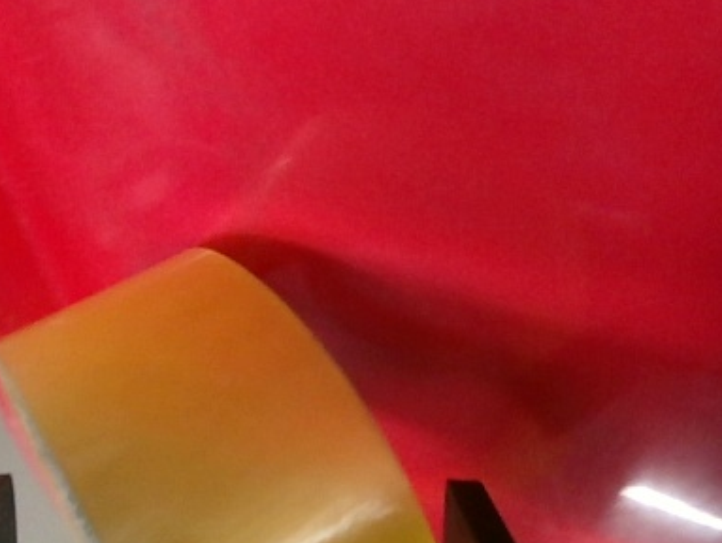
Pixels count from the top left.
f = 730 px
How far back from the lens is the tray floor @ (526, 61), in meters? Looks like 0.106 m.
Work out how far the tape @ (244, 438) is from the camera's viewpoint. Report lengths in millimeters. Estimated at 126 mm.
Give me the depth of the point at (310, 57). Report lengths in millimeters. That's 127 mm.
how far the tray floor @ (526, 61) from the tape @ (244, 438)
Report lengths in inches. The distance is about 3.0 in.
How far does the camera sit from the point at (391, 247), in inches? Looks like 5.6 in.
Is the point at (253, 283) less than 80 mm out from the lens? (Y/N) N.
